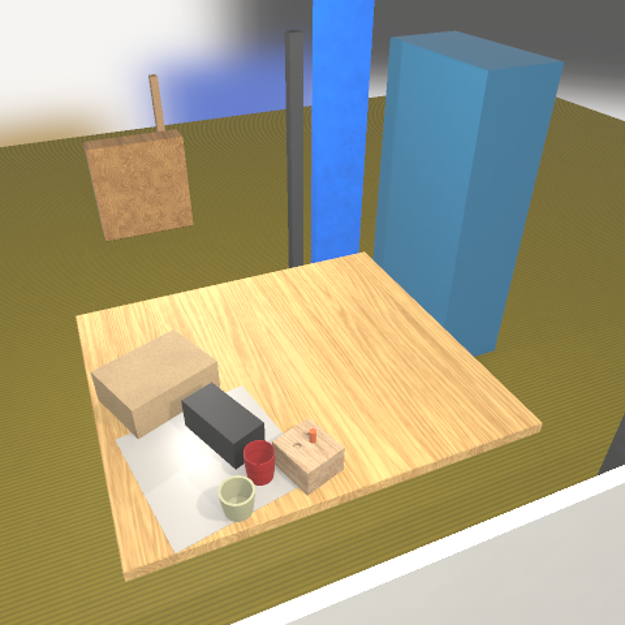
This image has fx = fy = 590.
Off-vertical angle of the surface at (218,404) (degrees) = 90
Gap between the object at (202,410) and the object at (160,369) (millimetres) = 36
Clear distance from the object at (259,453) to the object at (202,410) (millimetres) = 13
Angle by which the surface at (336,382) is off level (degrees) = 0
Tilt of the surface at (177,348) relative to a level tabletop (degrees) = 0
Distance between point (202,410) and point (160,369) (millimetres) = 152
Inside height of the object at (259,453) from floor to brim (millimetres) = 59
